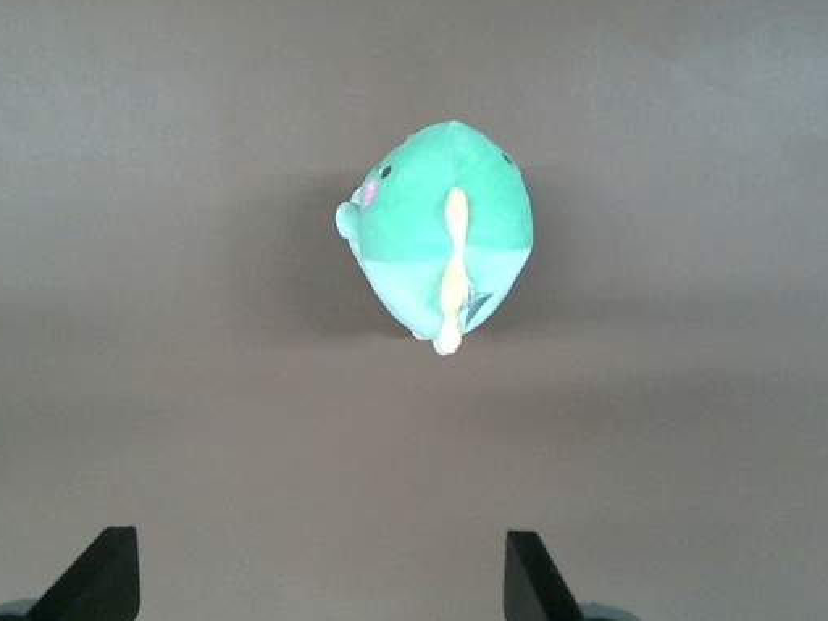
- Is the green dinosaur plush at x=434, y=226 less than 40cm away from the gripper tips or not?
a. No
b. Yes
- b.
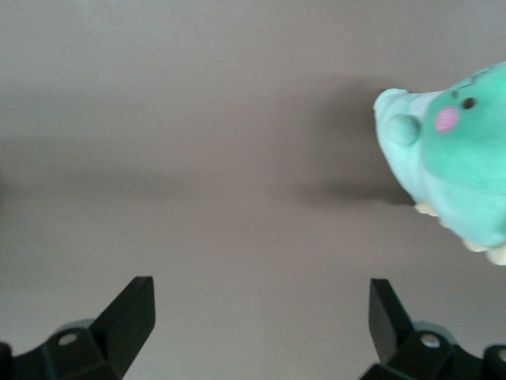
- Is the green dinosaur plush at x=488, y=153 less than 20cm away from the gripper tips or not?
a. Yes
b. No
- a.
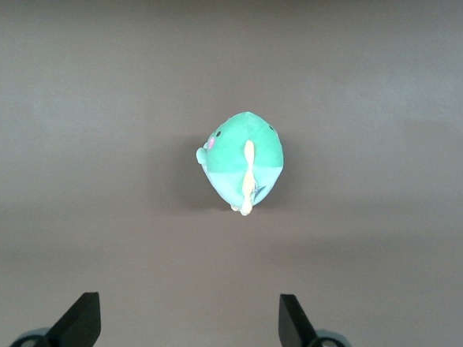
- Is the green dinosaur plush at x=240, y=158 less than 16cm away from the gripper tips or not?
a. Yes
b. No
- b.
